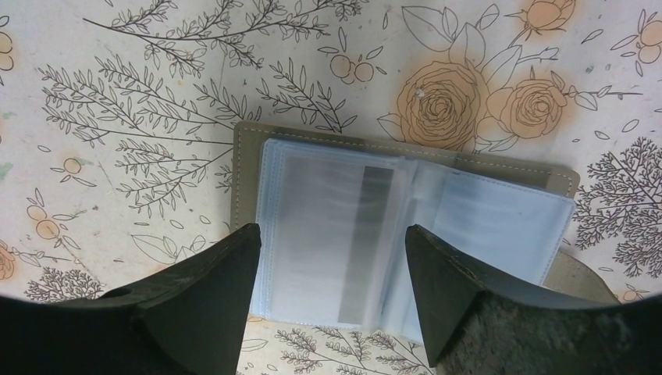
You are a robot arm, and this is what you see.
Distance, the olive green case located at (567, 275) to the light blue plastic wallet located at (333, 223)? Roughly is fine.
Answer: about 125 mm
